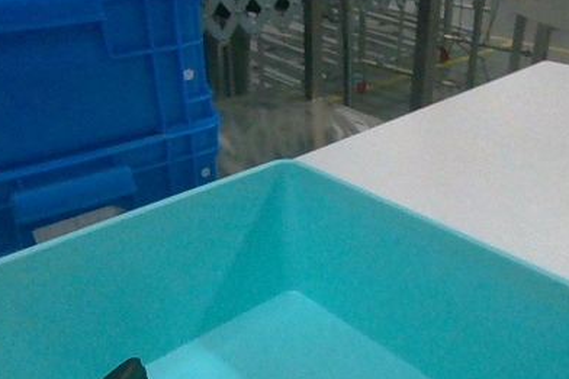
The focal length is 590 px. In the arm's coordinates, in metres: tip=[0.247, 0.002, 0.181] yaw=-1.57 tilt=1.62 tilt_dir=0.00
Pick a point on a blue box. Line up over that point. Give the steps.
Blue box: at (344, 366)
Spot straight below the gripper: below the image
Error right in the image ≈ -0.013 m
Error up in the image ≈ 0.200 m
Image right, in the arm's axes = (cos(yaw), sin(yaw)) = (cos(-1.57), sin(-1.57)) = (0.001, -1.000)
Image up, in the arm's axes = (-sin(yaw), cos(yaw)) = (1.000, 0.001)
Move = error right × image right + error up × image up = -0.013 × (0.001, -1.000) + 0.200 × (1.000, 0.001) = (0.200, 0.013) m
New position = tip + move = (0.247, 0.002) + (0.200, 0.013) = (0.447, 0.015) m
Length of the move = √(0.200² + 0.013²) = 0.200 m
Lined up before the move (within 0.02 m)? 0.200 ≥ 0.02, so no
